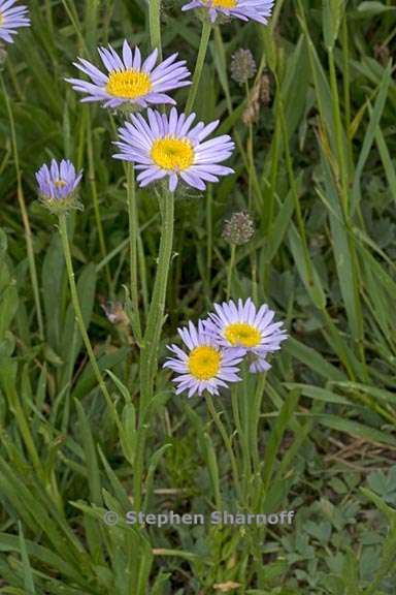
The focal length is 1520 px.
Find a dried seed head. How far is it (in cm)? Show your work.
Location: (253, 105)
Endpoints: (246, 125), (259, 81)
Size in pixels = √((259 − 246)² + (125 − 81)²) = 46 px
Real size ≈ 1.9 cm
Depth = focal length × real size ÷ size in pixels = 1520 × 1.9 ÷ 46 = 62.8 cm
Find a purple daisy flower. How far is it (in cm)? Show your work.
Location: (130, 77)
Endpoints: (66, 80), (189, 75)
Size in pixels = √((189 − 66)² + (80 − 75)²) = 123 px
Real size ≈ 3.9 cm
Depth = focal length × real size ÷ size in pixels = 1520 × 3.9 ÷ 123 = 48.2 cm
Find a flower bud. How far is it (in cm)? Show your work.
Location: (242, 66)
Endpoints: (241, 84), (243, 50)
Size in pixels = √((243 − 241)² + (84 − 50)²) = 34 px
Real size ≈ 1.4 cm
Depth = focal length × real size ÷ size in pixels = 1520 × 1.4 ÷ 34 = 62.6 cm
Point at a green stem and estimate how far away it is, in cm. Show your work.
Location: (152, 337)
Endpoints: (136, 507), (167, 191)
Size in pixels = √((167 − 136)² + (507 − 191)²) = 318 px
Real size ≈ 10.3 cm
Depth = focal length × real size ÷ size in pixels = 1520 × 10.3 ÷ 318 = 49.2 cm
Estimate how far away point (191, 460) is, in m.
0.612
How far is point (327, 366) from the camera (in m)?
0.633
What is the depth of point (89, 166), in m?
0.674
